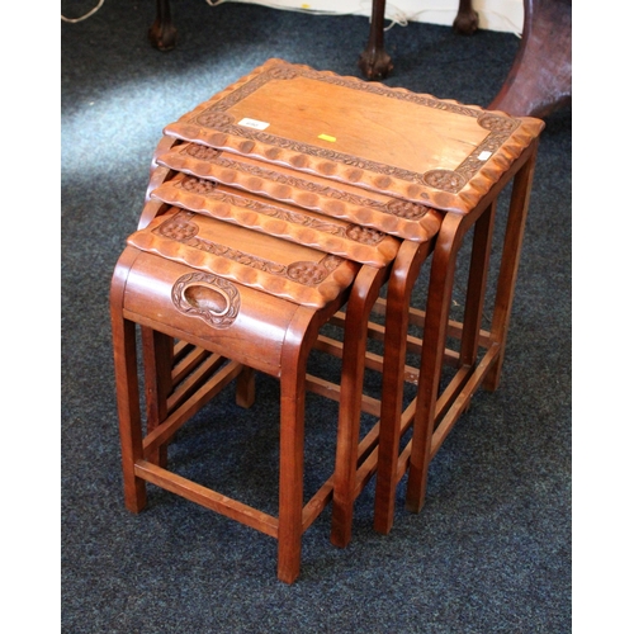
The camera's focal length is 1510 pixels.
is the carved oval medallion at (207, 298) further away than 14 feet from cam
no
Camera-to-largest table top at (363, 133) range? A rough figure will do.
7 feet
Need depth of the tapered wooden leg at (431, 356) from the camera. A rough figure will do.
7 feet
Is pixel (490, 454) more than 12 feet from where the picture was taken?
no
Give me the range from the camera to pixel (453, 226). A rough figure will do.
7 feet
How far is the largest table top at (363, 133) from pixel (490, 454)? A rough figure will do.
2 feet
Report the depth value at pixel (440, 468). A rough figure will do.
8 feet
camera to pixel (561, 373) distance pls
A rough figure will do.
9 feet
